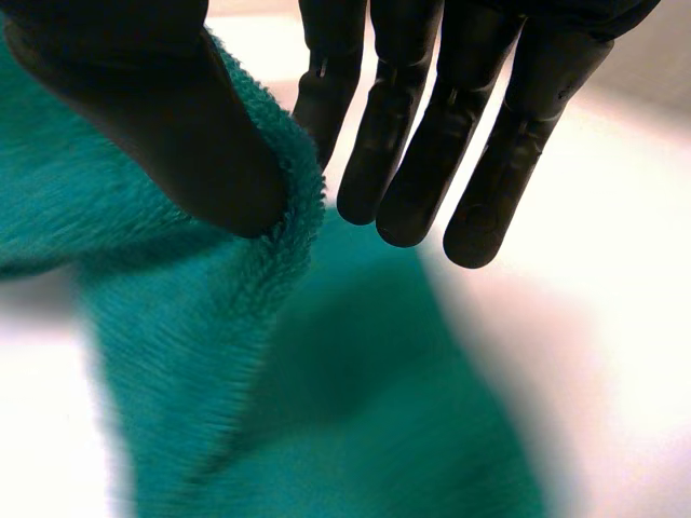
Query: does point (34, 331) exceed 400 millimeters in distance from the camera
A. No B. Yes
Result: A.
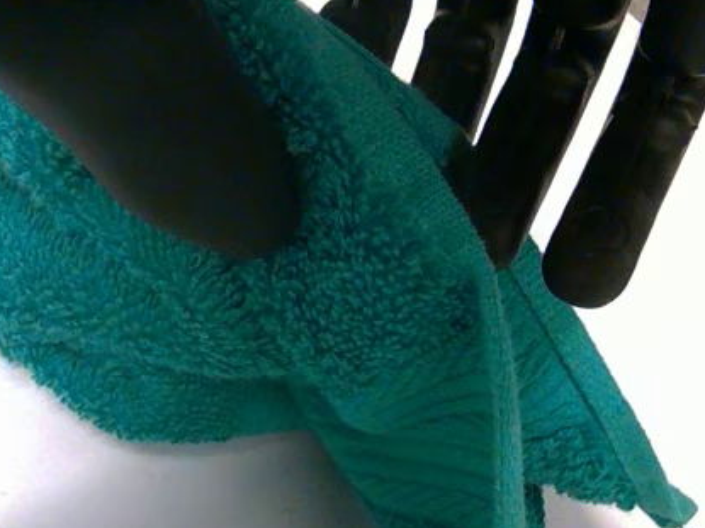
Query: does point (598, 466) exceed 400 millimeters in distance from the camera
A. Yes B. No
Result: B.
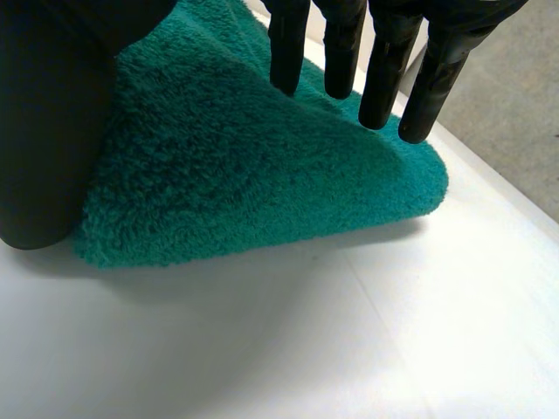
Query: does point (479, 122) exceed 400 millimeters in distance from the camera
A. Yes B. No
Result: A.
